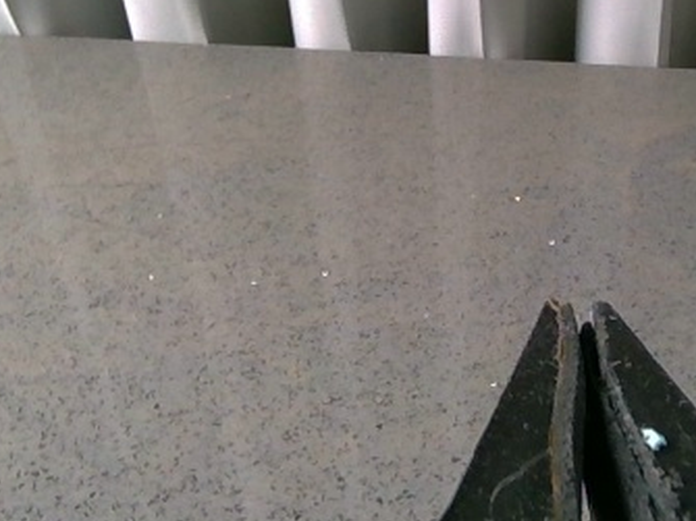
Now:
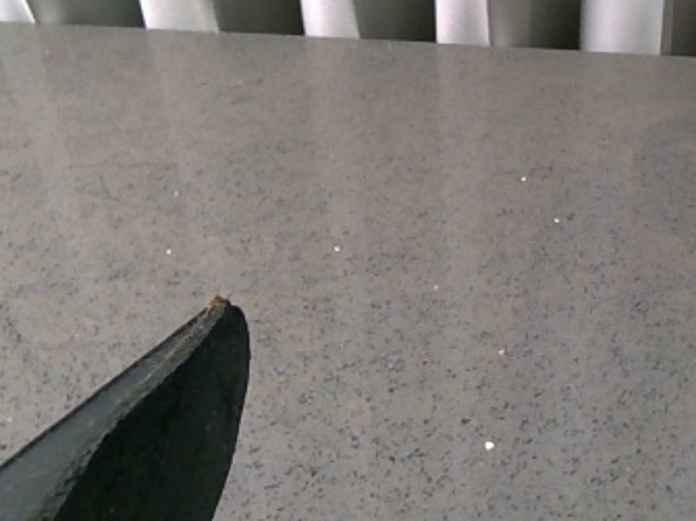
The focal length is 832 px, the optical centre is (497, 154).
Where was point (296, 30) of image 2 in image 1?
[286, 42]
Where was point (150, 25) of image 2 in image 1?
[137, 37]
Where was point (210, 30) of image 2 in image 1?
[198, 42]
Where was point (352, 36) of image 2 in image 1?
[343, 48]
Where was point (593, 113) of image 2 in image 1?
[589, 128]
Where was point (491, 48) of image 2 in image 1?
[485, 60]
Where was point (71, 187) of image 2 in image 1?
[52, 209]
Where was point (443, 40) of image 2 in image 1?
[436, 52]
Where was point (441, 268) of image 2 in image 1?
[432, 294]
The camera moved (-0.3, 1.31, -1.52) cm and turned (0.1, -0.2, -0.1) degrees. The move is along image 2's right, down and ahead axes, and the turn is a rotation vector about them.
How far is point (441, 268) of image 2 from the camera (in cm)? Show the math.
Same point in image 1: (432, 294)
Lens distortion: small
Without the rotation = (432, 294) rotated by (-0.1, 0.2, 0.1) degrees = (435, 295)
Shift in y = 295 - 268 = 27 px
Pixels from centre = 295 - 154 = 141 px
Depth = (focal length * move down - pixels from centre * move ahead) / shift = (832 * 1.31 - 141 * (-1.52)) / 27 = (1089.92 - (-214.32)) / 27 = 1304.24 / 27 = 48.3 cm
